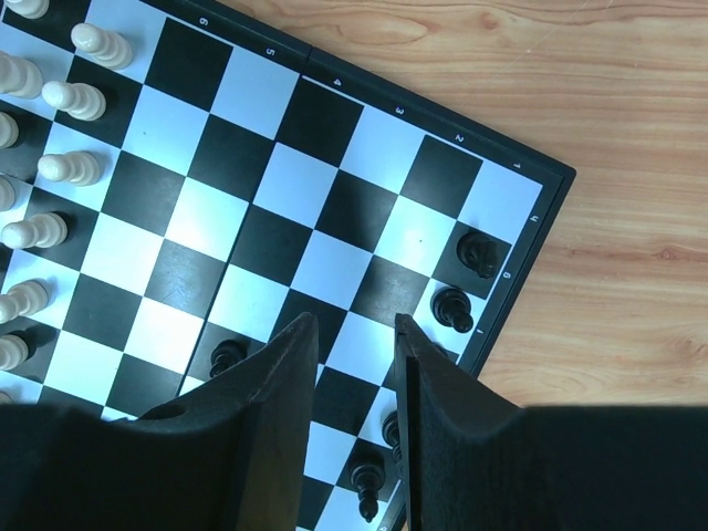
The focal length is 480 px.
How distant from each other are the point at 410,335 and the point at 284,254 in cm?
12.8

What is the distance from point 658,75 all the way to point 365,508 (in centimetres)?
27.1

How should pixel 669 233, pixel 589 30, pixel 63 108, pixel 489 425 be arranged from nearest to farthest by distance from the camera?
1. pixel 489 425
2. pixel 63 108
3. pixel 589 30
4. pixel 669 233

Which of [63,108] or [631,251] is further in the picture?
[631,251]

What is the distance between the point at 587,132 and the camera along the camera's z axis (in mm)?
243

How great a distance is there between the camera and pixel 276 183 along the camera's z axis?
0.751 ft

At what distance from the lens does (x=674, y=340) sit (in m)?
0.267

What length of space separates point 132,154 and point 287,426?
0.583 feet

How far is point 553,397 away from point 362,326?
0.126 meters

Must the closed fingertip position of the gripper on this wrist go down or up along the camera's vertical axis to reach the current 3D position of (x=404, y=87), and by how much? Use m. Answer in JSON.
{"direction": "up", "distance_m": 0.102}

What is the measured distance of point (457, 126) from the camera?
0.226 m

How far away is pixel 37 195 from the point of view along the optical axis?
0.227 metres

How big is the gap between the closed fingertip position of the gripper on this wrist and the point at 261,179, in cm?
10.8

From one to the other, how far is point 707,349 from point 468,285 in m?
0.157

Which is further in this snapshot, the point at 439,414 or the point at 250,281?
the point at 250,281

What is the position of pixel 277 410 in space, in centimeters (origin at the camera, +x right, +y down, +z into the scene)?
(-1.4, 2.7, 8.9)

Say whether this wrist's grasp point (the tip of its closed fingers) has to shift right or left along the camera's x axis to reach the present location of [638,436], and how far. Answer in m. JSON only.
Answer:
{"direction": "right", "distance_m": 0.019}

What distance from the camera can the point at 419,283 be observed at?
24.0cm

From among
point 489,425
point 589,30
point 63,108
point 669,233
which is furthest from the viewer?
point 669,233

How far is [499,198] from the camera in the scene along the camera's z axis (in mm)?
233

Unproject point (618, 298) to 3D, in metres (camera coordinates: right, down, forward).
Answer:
(0.150, 0.018, 0.261)

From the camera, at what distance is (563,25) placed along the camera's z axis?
0.233 m

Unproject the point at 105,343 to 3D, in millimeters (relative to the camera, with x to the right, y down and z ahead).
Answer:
(-124, 39, 242)

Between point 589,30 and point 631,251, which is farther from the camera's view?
point 631,251

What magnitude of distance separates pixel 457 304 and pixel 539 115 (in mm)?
107

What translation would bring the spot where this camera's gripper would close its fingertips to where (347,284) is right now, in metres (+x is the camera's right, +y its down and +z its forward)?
(-0.003, -0.009, 0.090)

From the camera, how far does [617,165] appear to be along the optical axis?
0.810 ft
